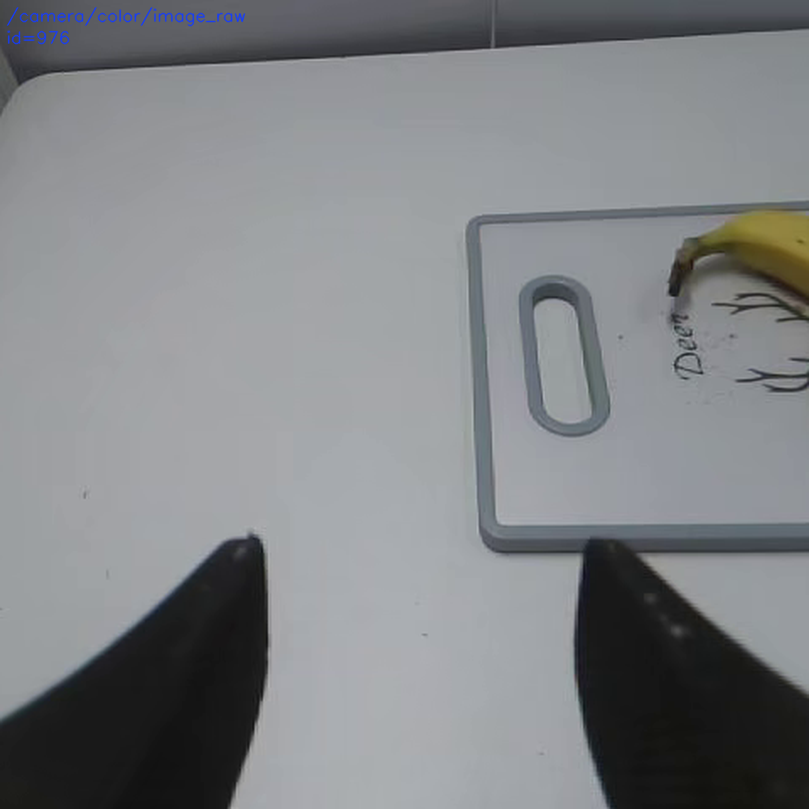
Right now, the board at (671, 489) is 28.8 cm from the gripper tips.
